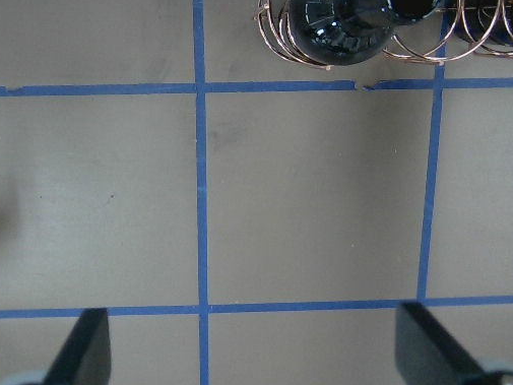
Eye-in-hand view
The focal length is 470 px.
Vertically, in the tool's frame, how far is it from the tool tip's line to the wine bottle near x=348, y=2, in m? Tell me briefly.

Around 0.126 metres up, I think.

In the left-right direction, how far is the wine bottle near x=348, y=2 from the fingers, in m? Tell me briefly.

Roughly 0.062 metres to the right.

